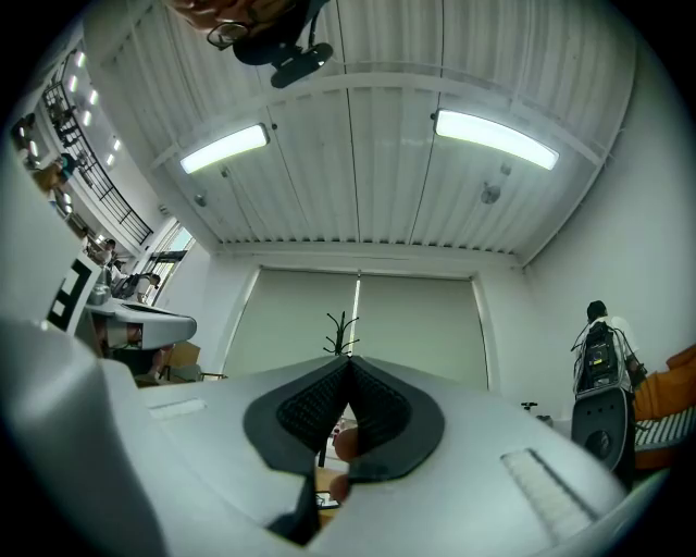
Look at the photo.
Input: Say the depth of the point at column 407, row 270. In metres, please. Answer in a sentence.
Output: It's roughly 2.22 m from the lens.
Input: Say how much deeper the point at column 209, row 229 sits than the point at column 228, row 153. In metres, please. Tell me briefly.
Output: About 1.39 m.
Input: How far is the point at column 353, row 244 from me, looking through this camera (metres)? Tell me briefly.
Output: Around 2.32 m.
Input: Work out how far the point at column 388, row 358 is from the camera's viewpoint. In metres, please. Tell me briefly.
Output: Looks like 1.74 m.
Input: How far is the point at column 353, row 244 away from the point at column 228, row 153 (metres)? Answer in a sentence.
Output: I get 1.81 m.
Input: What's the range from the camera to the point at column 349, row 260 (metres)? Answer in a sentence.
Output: The depth is 2.33 m.
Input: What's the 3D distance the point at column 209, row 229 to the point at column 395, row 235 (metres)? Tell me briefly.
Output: Just about 3.23 m.
